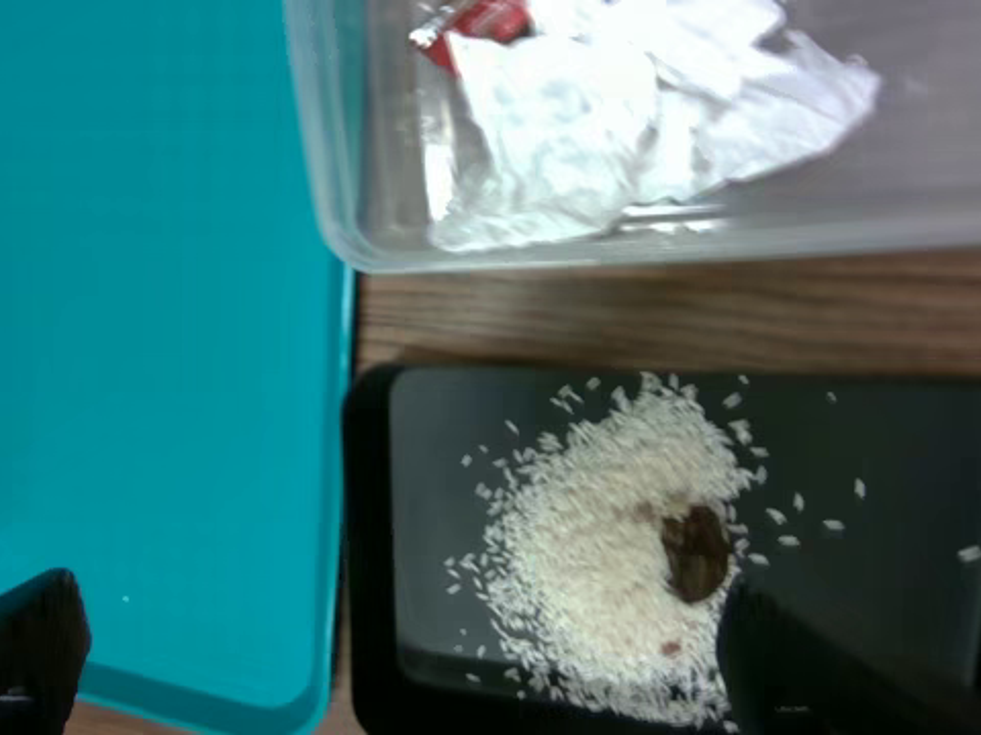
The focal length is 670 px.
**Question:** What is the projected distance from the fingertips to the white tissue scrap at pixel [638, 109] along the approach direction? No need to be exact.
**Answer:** About 17cm.

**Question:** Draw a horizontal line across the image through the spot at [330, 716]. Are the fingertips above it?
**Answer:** Yes.

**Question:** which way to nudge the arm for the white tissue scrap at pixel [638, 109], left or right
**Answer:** Right.

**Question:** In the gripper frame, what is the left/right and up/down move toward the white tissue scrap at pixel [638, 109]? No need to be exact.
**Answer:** Right 8cm and up 6cm.

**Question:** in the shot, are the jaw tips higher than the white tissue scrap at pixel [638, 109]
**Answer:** No.

